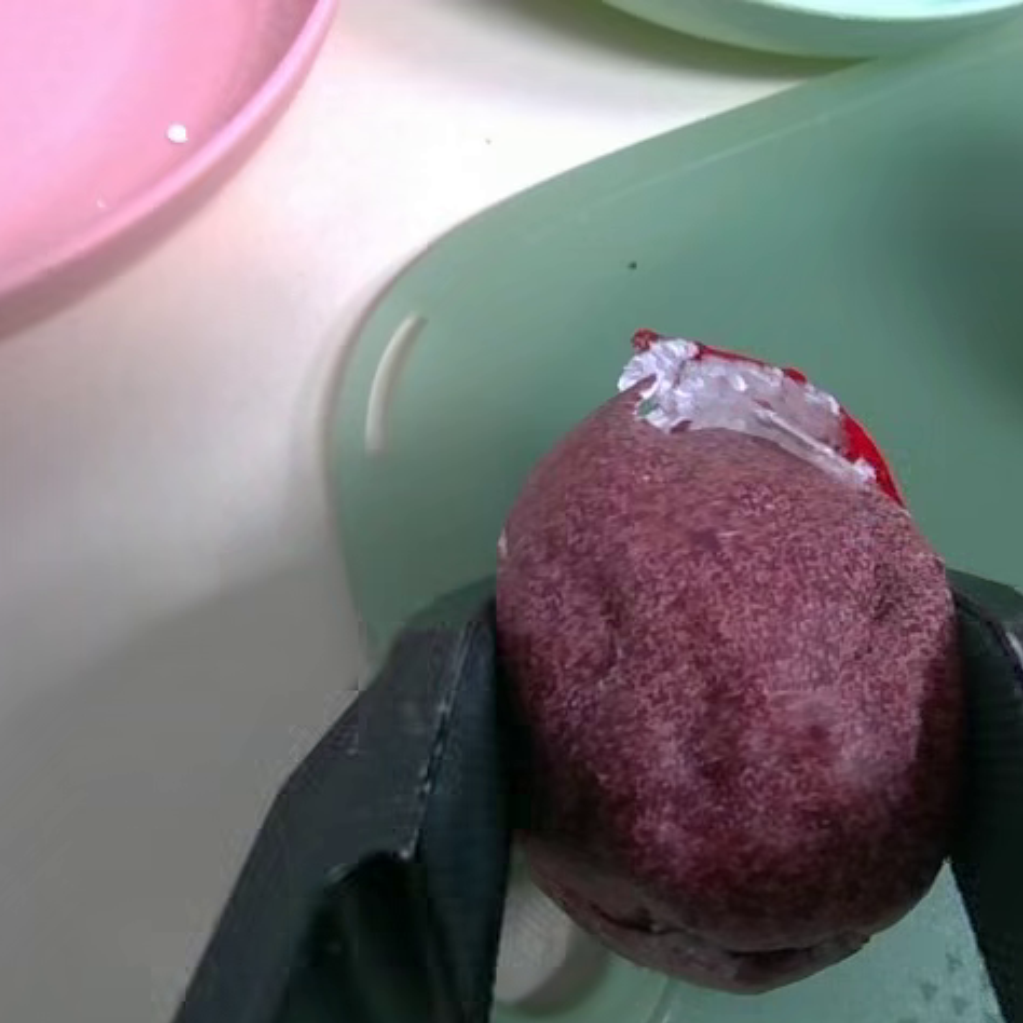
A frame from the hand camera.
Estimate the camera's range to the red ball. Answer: 2.7 inches.
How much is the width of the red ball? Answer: 1.6 inches.
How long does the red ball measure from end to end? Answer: 2.6 inches.
